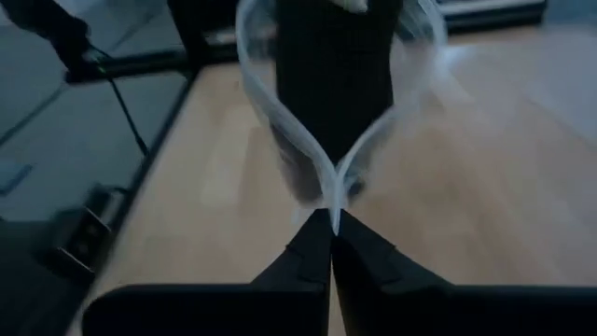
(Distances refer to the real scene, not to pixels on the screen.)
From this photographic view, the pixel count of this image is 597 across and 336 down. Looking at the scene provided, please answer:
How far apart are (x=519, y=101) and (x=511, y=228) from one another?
0.712 ft

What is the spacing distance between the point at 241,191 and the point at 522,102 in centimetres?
37.1

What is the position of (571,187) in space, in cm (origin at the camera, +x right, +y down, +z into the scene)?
(25.0, 1.6, 27.8)

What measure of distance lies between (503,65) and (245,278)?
1.592ft

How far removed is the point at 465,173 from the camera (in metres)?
0.306

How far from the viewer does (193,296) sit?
3.5cm

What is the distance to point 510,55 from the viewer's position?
19.04 inches

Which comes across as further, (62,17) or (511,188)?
(62,17)

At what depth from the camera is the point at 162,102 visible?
50.1cm

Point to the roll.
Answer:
(332, 84)

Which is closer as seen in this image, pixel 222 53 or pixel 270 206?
pixel 270 206

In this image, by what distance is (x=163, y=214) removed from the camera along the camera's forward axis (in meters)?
0.312

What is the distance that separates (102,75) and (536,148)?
0.717 m

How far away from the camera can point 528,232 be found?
0.816ft

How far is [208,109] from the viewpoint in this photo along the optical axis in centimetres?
46.4

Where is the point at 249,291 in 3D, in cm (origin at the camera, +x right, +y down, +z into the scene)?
(-0.6, 1.4, 3.5)

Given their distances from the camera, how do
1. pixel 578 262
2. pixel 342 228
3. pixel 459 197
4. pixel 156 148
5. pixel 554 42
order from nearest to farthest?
pixel 342 228, pixel 578 262, pixel 459 197, pixel 156 148, pixel 554 42

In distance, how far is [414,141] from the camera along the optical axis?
35.2cm
